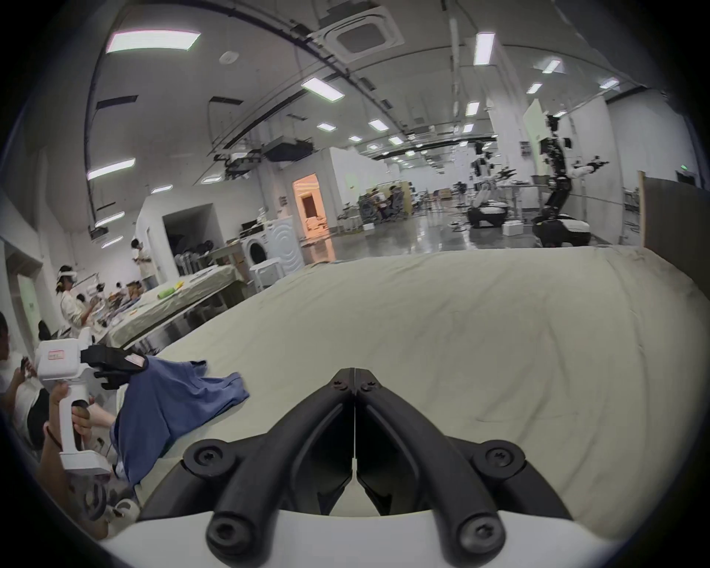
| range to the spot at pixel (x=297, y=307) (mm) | 658 |
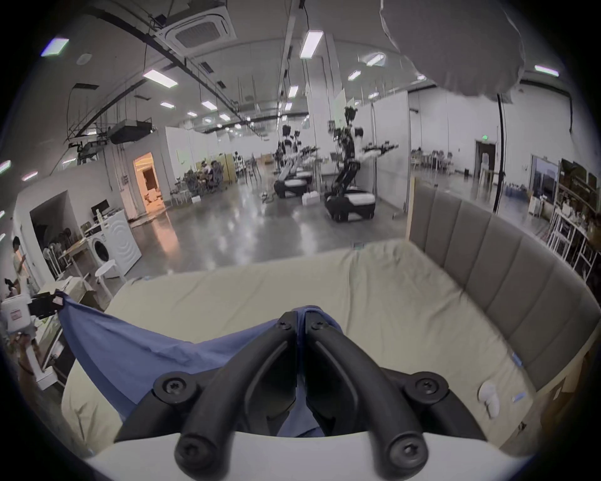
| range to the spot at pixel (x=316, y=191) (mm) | 3352 |
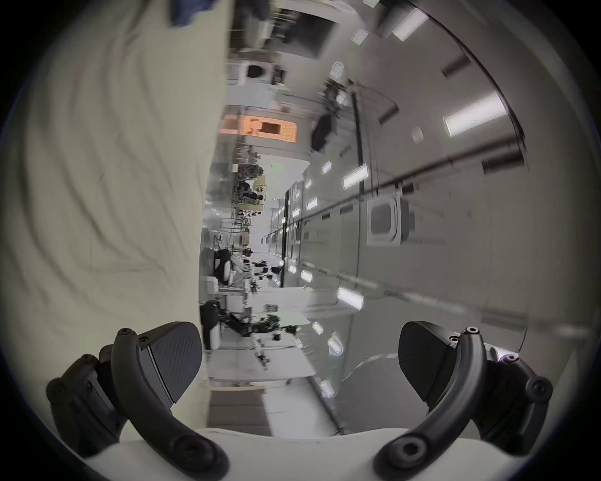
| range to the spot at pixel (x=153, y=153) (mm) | 254 |
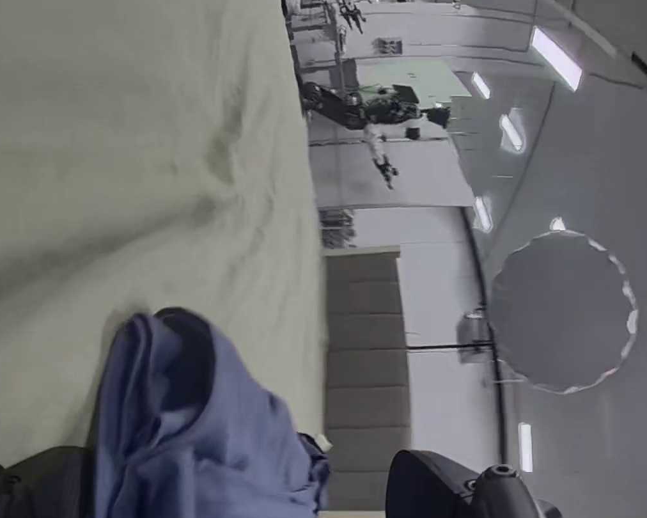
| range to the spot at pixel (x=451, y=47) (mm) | 5576 |
